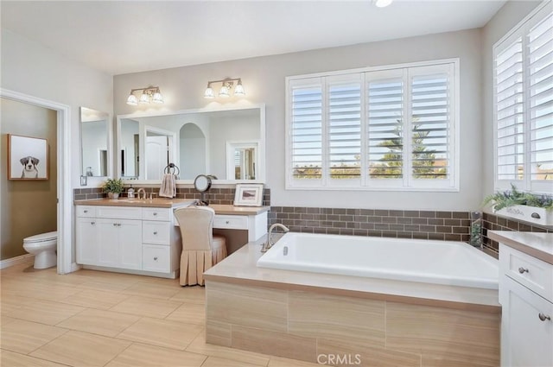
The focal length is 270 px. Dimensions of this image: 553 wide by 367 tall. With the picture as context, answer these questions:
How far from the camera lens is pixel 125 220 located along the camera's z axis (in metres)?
3.17

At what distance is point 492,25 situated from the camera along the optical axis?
241 cm

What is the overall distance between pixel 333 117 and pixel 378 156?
0.66 meters

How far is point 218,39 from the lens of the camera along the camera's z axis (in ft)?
9.31

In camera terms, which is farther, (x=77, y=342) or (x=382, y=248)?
(x=382, y=248)

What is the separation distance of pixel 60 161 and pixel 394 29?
405 centimetres

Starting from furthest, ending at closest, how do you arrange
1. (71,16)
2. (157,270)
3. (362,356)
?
(157,270), (71,16), (362,356)

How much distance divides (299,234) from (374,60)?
2.07 metres

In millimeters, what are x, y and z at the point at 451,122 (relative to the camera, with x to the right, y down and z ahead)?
(1765, -619, 2688)

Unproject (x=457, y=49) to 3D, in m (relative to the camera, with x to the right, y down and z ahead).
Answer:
(1.82, -1.34, 2.67)

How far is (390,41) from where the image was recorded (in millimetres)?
2852

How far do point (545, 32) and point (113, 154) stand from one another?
4.66m

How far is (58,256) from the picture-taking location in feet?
10.7

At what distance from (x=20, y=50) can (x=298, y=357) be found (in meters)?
3.94

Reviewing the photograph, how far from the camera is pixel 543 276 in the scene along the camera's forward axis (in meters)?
1.16

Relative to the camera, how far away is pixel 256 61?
3.28 m

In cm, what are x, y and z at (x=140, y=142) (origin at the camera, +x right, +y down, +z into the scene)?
(-192, -57, 377)

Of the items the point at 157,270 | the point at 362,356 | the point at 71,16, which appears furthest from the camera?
the point at 157,270

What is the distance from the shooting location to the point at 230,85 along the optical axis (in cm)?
333

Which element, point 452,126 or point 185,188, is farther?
point 185,188

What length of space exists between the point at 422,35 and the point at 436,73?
1.41ft

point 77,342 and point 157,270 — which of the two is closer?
point 77,342

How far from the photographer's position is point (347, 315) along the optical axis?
5.38 ft
